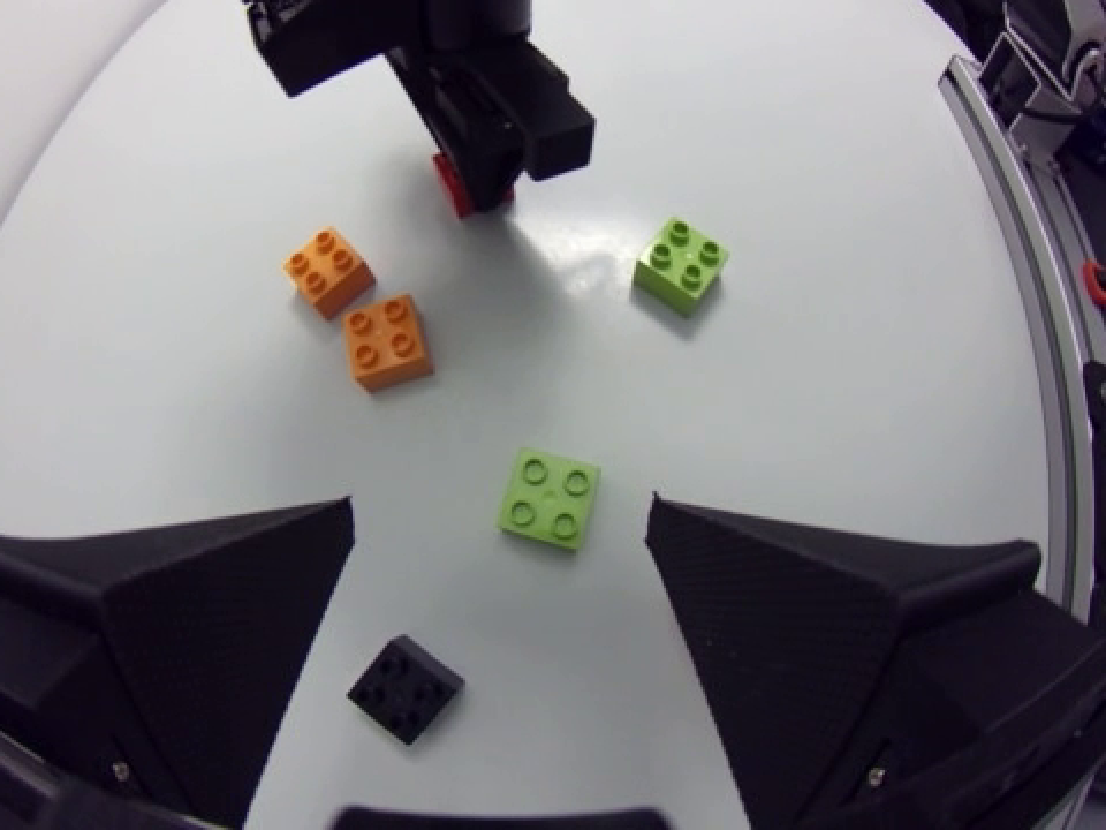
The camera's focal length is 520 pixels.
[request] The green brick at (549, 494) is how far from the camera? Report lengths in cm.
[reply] 18.4
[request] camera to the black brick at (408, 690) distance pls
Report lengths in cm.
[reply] 16.5
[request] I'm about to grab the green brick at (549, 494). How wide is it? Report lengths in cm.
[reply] 3.2
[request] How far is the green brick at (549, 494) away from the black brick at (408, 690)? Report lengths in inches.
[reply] 3.6
